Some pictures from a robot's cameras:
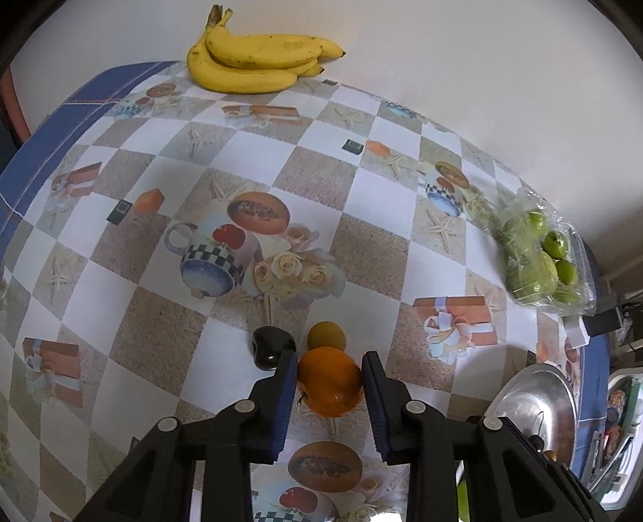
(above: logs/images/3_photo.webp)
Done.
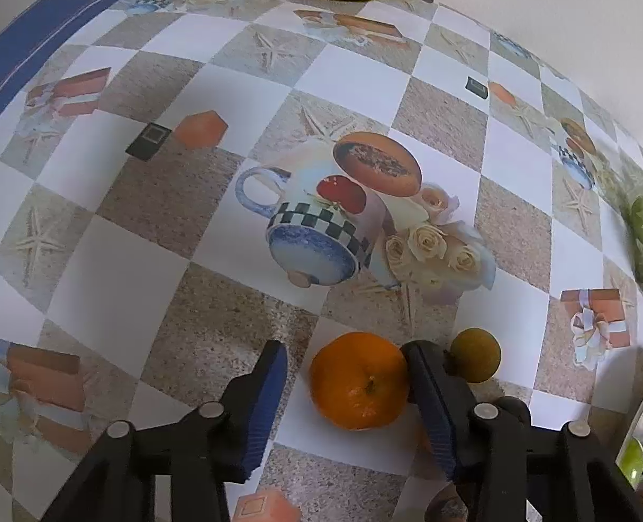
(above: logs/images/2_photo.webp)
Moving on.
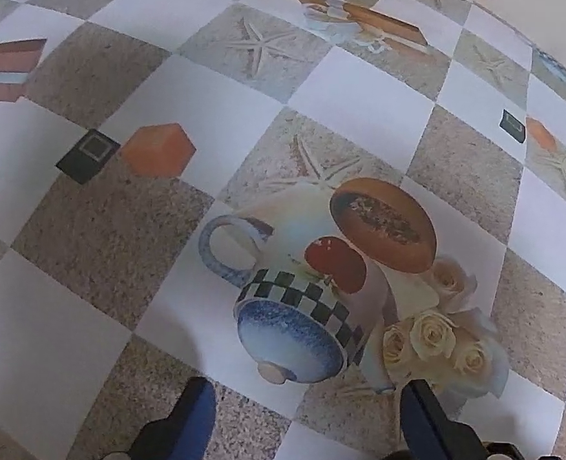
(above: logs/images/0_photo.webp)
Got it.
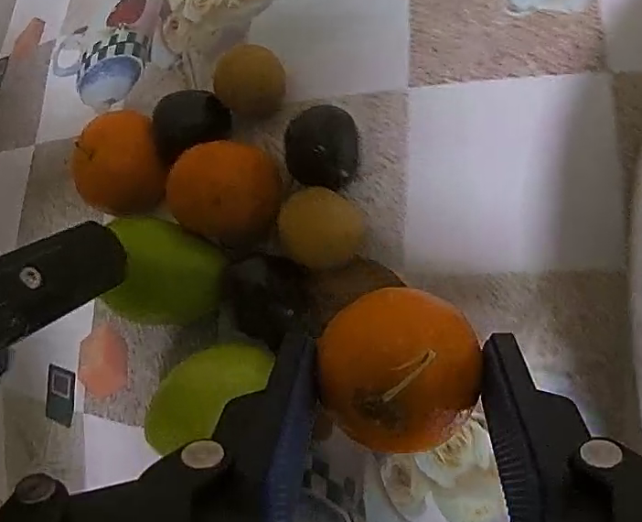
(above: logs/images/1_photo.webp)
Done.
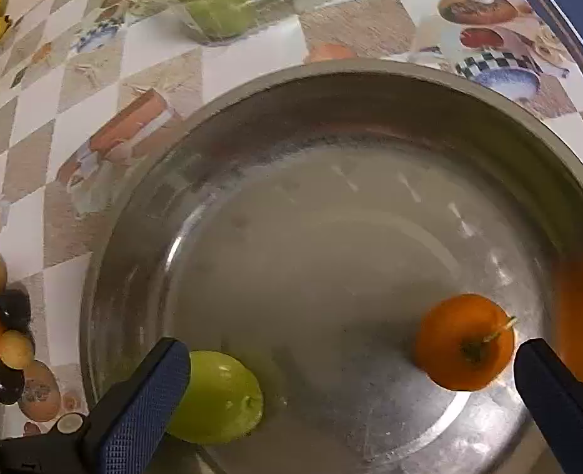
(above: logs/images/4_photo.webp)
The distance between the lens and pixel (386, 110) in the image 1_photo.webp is 179 millimetres.
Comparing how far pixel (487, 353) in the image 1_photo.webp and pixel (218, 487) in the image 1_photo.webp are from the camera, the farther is pixel (487, 353) in the image 1_photo.webp.
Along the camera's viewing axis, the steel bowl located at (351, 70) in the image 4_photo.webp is 155 millimetres out.
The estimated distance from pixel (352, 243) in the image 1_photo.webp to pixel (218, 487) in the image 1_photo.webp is 98 millimetres.
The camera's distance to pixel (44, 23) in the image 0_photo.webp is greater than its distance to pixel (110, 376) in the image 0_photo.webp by 61 millimetres.
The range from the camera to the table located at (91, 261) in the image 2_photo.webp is 135 millimetres.
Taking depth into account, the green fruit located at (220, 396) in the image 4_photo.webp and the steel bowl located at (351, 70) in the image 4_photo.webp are 143 millimetres apart.
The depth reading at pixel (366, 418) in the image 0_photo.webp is 135 millimetres.
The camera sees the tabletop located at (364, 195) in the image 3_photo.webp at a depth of 236 millimetres.
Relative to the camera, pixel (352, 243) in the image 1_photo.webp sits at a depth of 163 millimetres.
